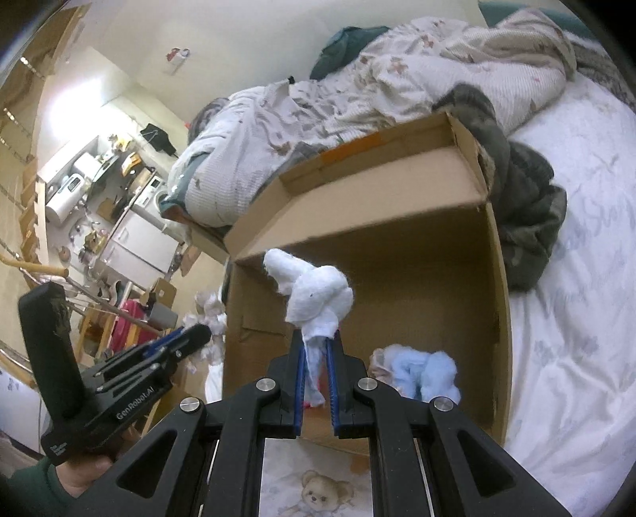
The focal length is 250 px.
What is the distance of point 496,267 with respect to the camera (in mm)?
138

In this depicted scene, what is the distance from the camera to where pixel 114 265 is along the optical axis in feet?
5.90

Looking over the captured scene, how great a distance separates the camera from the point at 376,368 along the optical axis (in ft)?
0.64

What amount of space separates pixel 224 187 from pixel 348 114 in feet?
1.08

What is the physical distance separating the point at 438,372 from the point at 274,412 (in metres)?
0.15

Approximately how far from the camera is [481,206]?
0.14 metres

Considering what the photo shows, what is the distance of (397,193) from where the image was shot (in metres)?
0.21

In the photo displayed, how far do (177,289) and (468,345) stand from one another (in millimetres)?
2357

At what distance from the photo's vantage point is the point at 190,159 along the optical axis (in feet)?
2.04

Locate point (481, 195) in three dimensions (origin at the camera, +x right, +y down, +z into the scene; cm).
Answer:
(11.9, -5.8, 14.1)

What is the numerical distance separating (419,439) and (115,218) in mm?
3255

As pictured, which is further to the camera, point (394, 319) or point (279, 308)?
point (279, 308)

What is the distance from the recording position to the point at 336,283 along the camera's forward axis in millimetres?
107

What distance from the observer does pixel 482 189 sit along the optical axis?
0.14 meters

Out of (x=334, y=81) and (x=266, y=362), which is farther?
(x=334, y=81)

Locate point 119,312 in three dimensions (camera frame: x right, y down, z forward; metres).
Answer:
(-1.201, 0.227, 1.120)

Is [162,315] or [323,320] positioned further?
[162,315]

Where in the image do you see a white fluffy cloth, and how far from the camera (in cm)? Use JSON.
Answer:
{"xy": [313, 294], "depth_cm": 10.4}
